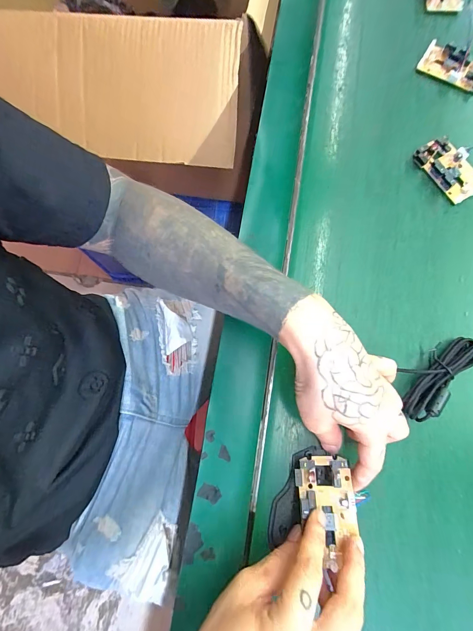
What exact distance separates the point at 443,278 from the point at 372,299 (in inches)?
3.24

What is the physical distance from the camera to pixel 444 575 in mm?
256

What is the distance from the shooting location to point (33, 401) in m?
0.274

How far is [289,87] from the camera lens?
38.6cm

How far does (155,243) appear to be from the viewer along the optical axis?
0.850 ft

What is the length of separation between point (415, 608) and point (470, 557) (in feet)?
0.206

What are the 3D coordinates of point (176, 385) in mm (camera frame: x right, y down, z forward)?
(-88, 104, 461)

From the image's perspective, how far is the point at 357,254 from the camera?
0.326 metres

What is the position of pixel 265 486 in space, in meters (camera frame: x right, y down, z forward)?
(0.027, 0.155, 0.281)

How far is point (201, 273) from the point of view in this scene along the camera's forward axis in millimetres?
252

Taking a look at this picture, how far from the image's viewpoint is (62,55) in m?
0.461

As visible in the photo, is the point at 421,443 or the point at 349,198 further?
the point at 349,198

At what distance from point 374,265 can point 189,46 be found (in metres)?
0.428

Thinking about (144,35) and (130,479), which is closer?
(130,479)

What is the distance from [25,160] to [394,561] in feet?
1.386

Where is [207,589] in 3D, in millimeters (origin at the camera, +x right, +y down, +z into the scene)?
(-23, 225, 255)

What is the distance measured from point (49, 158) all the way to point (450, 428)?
1.311 ft

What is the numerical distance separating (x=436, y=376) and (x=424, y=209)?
18.9 centimetres

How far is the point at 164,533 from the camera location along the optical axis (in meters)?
0.410

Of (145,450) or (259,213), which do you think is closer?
(259,213)

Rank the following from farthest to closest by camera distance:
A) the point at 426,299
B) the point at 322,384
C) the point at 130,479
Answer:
the point at 130,479 → the point at 426,299 → the point at 322,384

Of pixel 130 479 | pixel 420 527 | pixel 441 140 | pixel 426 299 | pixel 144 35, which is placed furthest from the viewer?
pixel 144 35

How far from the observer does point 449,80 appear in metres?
0.381
